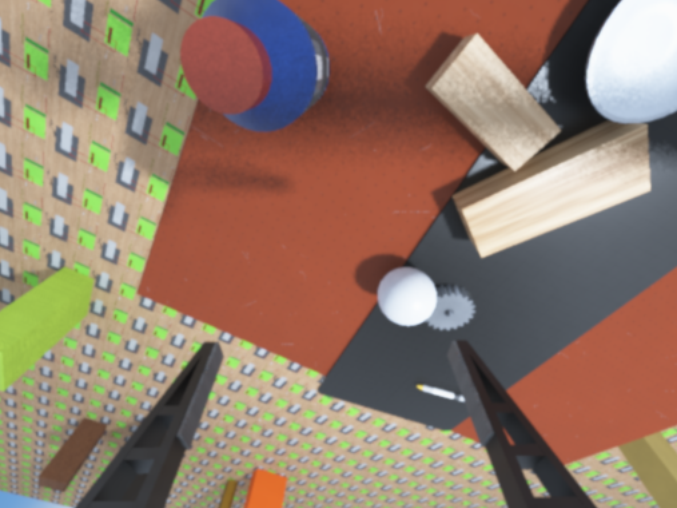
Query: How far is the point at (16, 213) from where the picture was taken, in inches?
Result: Roughly 40.0 inches.
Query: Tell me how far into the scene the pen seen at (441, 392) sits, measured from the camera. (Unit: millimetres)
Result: The depth is 409 millimetres.
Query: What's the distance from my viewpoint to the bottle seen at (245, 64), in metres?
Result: 0.104 metres or so.
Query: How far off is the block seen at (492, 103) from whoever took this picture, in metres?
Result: About 0.195 metres from the camera.
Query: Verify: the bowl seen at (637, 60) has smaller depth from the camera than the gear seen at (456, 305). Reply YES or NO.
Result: YES
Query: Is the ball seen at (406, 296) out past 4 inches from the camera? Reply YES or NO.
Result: YES
